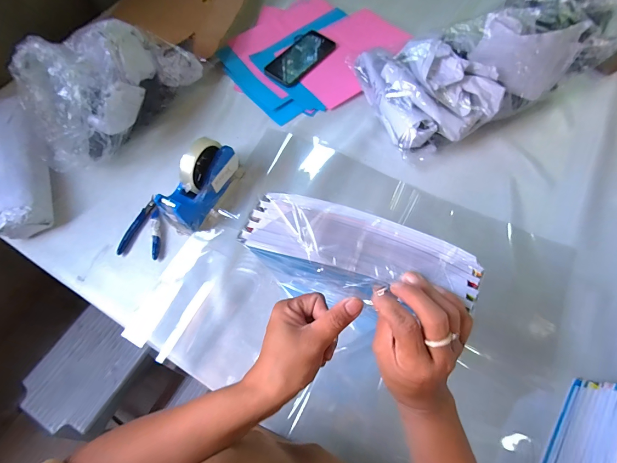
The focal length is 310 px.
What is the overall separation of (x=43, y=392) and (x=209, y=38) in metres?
0.986

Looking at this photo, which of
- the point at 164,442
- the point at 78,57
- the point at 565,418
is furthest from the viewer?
the point at 78,57

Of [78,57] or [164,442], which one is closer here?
[164,442]

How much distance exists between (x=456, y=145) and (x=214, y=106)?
507mm

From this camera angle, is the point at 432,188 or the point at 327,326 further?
the point at 432,188

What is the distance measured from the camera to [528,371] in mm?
496

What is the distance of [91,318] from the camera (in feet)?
2.934

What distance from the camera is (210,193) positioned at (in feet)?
1.749

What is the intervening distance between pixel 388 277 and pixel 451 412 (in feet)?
0.445

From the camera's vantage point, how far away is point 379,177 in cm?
59.2

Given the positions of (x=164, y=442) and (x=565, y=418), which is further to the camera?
(x=565, y=418)

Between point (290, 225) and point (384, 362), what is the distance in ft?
0.471

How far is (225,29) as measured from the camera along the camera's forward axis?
697mm

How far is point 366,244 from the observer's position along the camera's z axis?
27.5cm

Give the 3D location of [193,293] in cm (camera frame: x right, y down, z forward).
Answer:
(-19.0, 10.4, 51.4)

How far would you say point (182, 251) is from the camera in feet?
1.738

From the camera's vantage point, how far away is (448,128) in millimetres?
565

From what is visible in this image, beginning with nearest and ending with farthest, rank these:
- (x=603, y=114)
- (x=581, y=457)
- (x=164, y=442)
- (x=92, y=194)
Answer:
(x=164, y=442), (x=581, y=457), (x=92, y=194), (x=603, y=114)

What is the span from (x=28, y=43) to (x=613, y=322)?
99.7cm

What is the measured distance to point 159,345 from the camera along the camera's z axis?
482 millimetres

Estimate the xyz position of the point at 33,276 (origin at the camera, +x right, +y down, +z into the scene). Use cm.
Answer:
(-96.9, 15.8, 109.1)

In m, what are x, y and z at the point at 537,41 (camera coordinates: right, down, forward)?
(0.384, -0.319, 0.519)

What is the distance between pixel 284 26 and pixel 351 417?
2.796 feet
